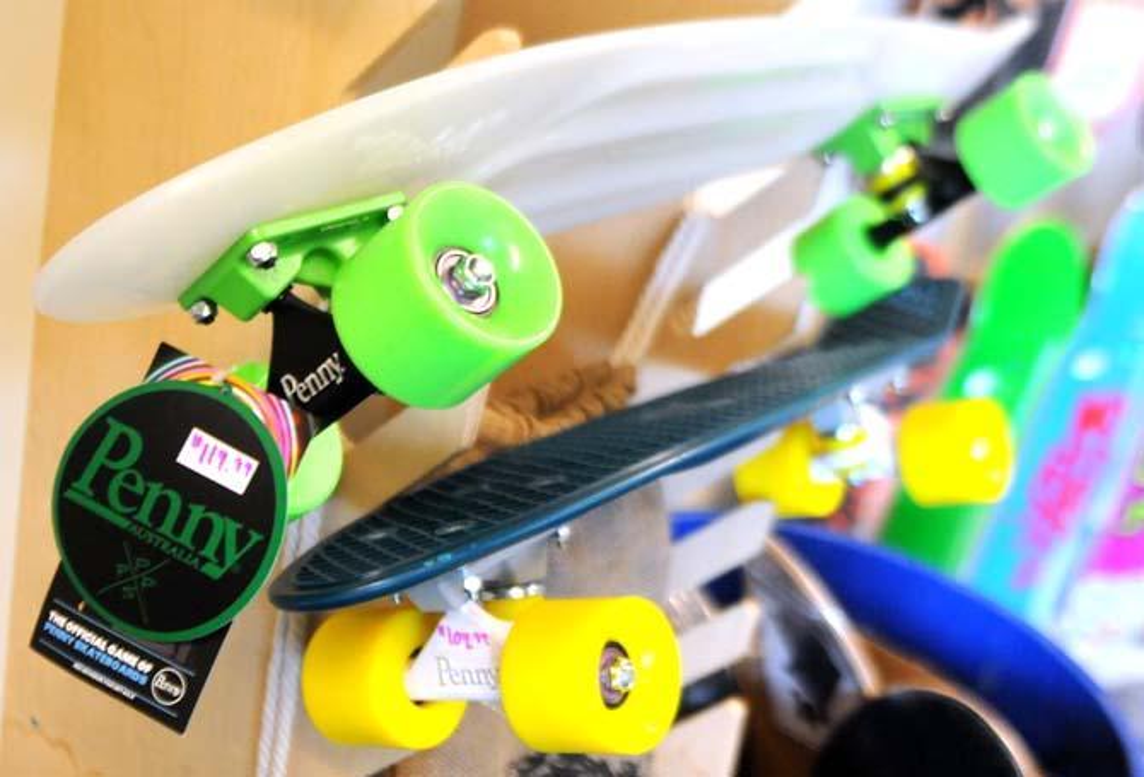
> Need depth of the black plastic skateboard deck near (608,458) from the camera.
About 69.5 cm from the camera.
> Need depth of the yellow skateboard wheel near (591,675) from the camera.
About 61.8 cm from the camera.
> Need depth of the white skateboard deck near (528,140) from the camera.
About 65.1 cm from the camera.
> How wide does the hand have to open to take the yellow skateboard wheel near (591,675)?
About 5.7 cm.
